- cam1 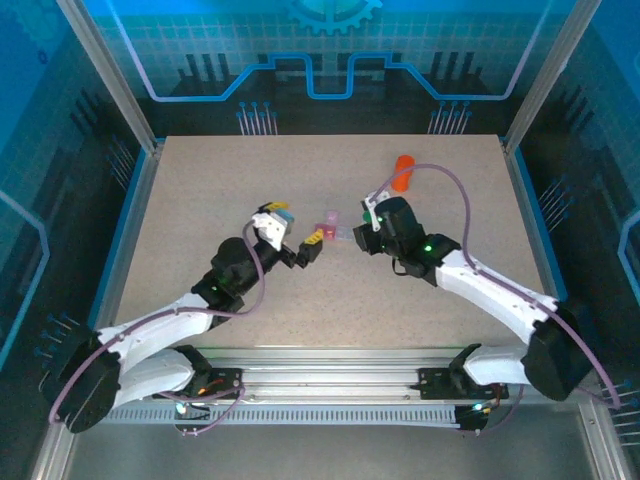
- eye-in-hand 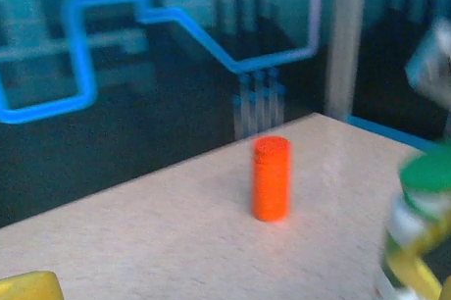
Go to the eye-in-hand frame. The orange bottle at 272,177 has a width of 2.0 in.
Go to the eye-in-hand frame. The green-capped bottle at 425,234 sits 7.3 in from the camera.
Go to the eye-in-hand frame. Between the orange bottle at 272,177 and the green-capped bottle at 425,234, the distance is 12.3 in.
